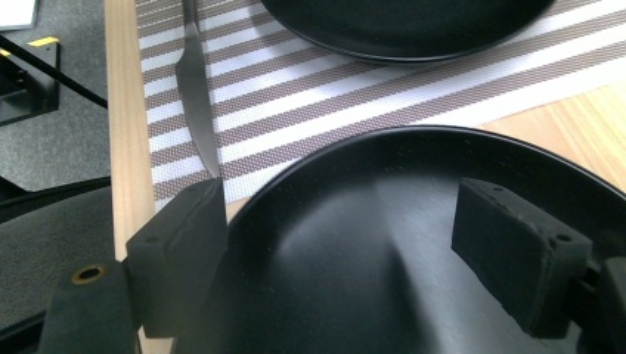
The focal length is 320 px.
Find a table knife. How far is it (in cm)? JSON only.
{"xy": [200, 96], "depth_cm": 21.4}
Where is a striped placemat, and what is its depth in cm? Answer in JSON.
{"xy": [332, 96], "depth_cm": 20.7}
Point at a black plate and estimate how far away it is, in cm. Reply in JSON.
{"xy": [405, 24], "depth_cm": 21.3}
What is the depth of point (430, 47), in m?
0.19
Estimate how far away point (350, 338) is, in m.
0.14
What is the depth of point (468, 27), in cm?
20.3
